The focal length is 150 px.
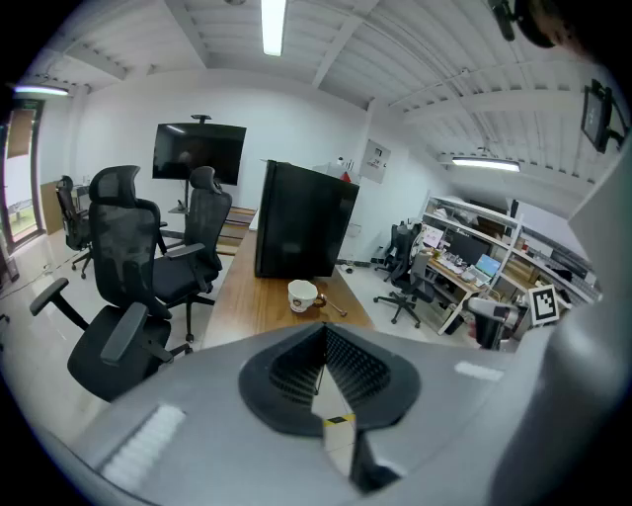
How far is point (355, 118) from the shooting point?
6.082 ft

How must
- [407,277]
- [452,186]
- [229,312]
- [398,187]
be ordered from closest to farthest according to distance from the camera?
[229,312], [407,277], [398,187], [452,186]

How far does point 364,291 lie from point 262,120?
2.828 m

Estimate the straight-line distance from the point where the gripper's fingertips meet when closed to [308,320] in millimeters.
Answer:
437

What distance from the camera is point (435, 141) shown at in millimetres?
2126

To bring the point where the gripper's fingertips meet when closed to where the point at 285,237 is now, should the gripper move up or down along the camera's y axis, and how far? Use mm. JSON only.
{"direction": "up", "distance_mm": 110}

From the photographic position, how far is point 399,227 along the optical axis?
1734mm

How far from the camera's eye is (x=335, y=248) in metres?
0.699

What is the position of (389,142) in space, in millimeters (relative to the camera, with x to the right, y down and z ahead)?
(1180, -1810, 2030)

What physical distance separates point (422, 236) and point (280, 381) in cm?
193.2

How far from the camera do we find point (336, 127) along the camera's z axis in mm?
1861

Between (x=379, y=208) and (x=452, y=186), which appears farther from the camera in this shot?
(x=452, y=186)

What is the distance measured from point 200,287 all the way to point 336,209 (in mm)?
979

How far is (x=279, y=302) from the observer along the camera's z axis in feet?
1.782

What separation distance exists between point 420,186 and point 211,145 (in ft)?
11.825

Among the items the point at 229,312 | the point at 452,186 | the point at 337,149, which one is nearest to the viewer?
the point at 229,312

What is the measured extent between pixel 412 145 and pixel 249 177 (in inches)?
113.58

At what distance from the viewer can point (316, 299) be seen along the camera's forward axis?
538 millimetres

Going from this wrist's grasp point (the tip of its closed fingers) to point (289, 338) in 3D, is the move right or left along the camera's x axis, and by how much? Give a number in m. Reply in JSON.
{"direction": "left", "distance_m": 0.025}

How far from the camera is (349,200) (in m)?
0.611

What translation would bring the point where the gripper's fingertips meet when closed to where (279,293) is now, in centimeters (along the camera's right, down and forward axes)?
(-16.7, 11.8, 48.3)

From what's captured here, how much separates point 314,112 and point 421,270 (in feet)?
8.289

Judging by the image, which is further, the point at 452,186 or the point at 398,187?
the point at 452,186

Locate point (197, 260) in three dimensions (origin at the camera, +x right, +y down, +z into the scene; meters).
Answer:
(-0.968, 0.073, 1.010)

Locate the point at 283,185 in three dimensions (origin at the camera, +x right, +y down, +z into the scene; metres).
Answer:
(-0.127, -0.242, 0.513)

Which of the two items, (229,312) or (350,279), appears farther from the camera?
(350,279)

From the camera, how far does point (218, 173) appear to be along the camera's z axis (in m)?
1.506
